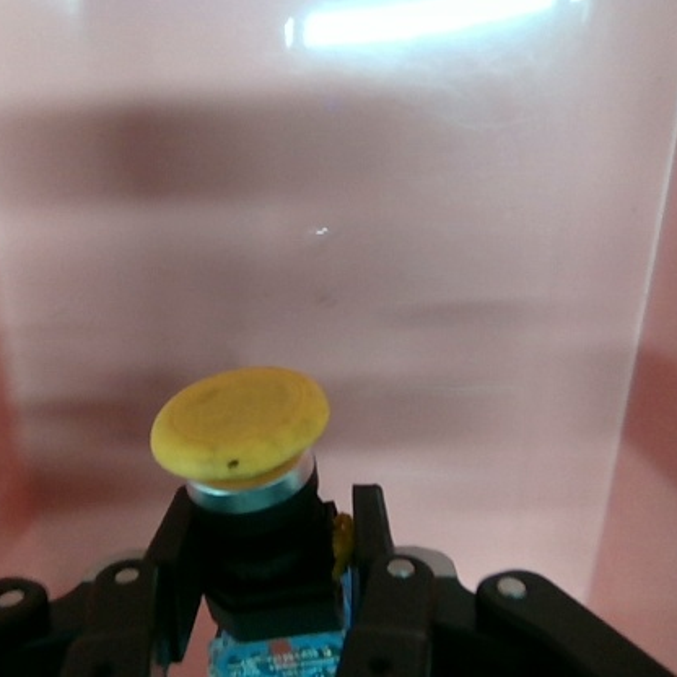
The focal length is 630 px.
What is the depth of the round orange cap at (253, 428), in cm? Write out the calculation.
Actual size ≈ 3.8 cm
Edge pixels: (152, 428), (326, 428)
Apparent size = 326 − 152 = 174 px
Depth = focal length × actual size ÷ apparent size = 630 × 3.8 ÷ 174 = 13.8 cm
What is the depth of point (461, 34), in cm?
18.2
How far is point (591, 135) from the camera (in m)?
0.189
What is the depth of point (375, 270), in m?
0.208
